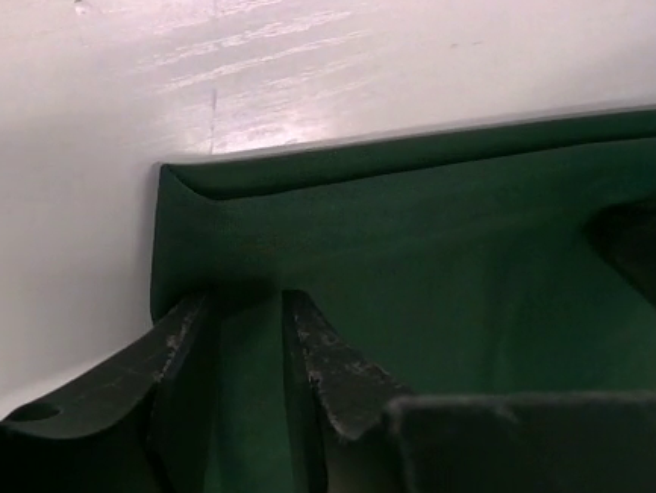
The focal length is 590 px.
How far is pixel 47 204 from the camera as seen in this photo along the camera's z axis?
0.12 meters

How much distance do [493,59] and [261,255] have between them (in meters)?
0.08

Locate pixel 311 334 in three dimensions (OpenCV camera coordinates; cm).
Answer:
(-0.3, 1.6, 11.0)

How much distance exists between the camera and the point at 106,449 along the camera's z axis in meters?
0.06

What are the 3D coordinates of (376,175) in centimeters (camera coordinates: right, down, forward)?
(1.2, -1.8, 15.5)

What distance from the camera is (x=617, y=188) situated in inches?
7.73

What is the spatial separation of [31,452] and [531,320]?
7.40 inches

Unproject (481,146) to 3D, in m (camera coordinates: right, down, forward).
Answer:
(0.042, -0.028, 0.168)

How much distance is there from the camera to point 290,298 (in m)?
0.14

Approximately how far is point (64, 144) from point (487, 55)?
109 mm

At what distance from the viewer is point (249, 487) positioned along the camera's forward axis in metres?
0.18

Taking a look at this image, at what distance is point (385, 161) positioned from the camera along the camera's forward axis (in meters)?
0.15

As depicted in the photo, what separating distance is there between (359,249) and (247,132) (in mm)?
46

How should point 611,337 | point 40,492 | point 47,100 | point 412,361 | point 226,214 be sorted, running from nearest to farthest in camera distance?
point 40,492 → point 47,100 → point 226,214 → point 412,361 → point 611,337

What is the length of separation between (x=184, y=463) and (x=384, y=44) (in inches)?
4.07

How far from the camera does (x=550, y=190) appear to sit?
0.18m

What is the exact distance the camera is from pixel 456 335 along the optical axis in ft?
0.64

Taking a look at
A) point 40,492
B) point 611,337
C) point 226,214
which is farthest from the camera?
point 611,337

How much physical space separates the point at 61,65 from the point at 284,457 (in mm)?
128

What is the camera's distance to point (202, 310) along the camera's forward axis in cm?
12.8

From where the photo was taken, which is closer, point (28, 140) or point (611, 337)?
point (28, 140)

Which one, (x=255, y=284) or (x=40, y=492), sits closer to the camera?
(x=40, y=492)

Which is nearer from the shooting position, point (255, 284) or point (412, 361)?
point (255, 284)
